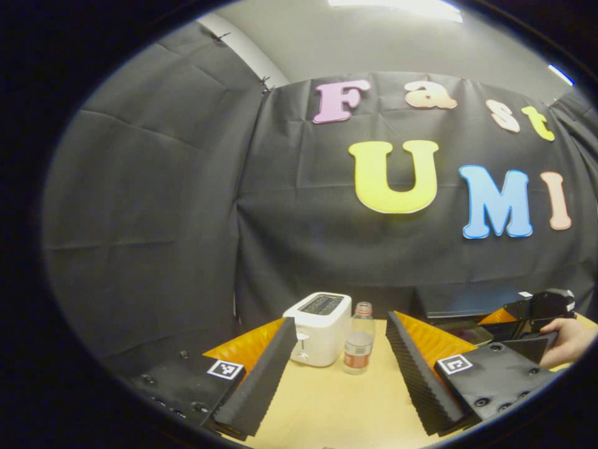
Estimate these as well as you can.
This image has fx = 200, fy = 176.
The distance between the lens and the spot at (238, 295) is 83 cm.
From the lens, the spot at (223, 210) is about 75 cm away.
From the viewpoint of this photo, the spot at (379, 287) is 63 cm away.
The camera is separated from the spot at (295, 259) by 76 cm.
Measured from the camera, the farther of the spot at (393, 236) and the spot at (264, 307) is the spot at (264, 307).
